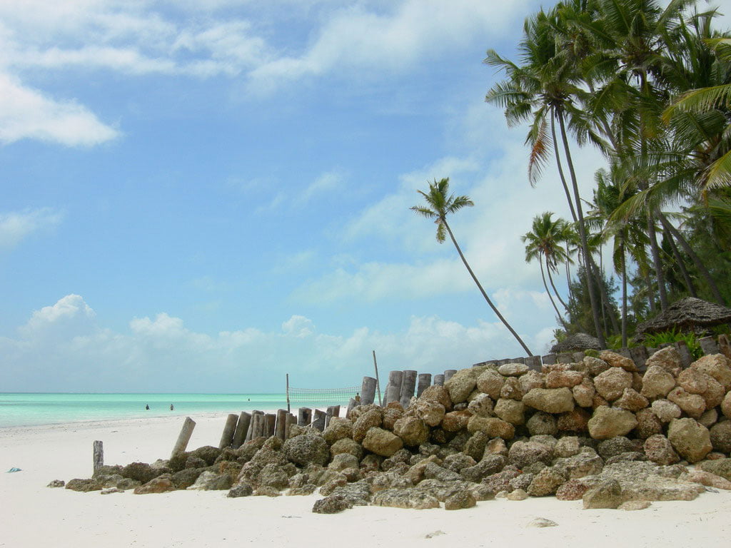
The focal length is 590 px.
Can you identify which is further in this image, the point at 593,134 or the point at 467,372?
the point at 593,134

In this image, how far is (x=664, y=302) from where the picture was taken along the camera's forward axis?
2128 cm

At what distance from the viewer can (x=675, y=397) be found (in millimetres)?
7711

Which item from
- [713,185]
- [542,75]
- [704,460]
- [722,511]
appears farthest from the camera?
[542,75]

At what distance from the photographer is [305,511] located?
6699 mm

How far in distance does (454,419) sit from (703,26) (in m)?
15.4

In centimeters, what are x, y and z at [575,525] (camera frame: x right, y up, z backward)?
(184, -221, -522)

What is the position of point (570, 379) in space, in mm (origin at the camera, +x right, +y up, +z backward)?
(2796, -1439, -8133)

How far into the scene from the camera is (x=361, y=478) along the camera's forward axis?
794 centimetres

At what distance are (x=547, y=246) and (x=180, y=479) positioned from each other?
29358 millimetres

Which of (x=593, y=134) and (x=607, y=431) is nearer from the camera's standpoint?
(x=607, y=431)

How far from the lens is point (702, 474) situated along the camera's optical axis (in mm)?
6332

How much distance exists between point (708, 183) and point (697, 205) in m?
12.1

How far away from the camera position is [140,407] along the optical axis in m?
61.2

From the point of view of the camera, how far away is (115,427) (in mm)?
26094

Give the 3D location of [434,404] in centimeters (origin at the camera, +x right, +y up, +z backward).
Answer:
(99, -188, -857)

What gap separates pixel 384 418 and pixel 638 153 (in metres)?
12.7

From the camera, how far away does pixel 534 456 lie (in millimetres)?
7418

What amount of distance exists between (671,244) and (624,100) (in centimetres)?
1014

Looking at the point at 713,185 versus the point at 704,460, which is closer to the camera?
the point at 704,460

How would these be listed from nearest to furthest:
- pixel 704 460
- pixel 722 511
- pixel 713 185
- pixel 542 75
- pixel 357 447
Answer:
1. pixel 722 511
2. pixel 704 460
3. pixel 357 447
4. pixel 713 185
5. pixel 542 75

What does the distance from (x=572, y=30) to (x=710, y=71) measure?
4.67 meters

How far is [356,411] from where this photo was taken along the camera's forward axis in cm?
936
